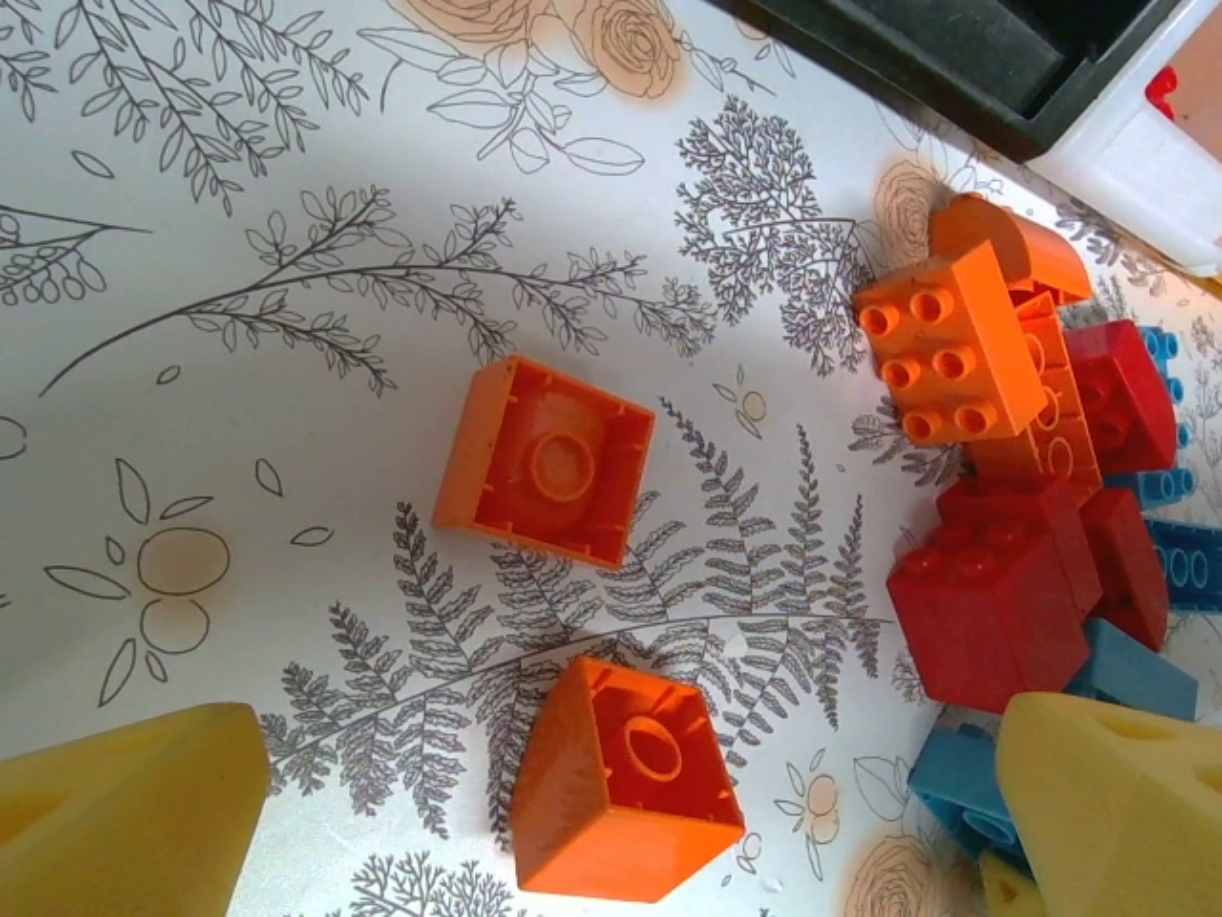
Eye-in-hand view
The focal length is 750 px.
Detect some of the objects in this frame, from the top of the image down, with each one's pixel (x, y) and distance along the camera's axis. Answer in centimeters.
- black plastic tray: [1016, 75]; 19.0 cm
- white plastic container: [1140, 169]; 22.3 cm
- orange toy block: [1033, 260]; 20.0 cm
- orange toy block: [946, 337]; 18.9 cm
- red toy block: [1127, 405]; 23.1 cm
- orange toy block: [1058, 442]; 22.0 cm
- orange toy block: [543, 459]; 13.6 cm
- blue toy block: [1163, 488]; 25.2 cm
- red toy block: [1043, 503]; 19.4 cm
- red toy block: [1135, 598]; 21.6 cm
- red toy block: [988, 616]; 18.3 cm
- blue toy block: [1119, 669]; 20.8 cm
- blue toy block: [953, 774]; 19.9 cm
- orange toy block: [623, 791]; 12.5 cm

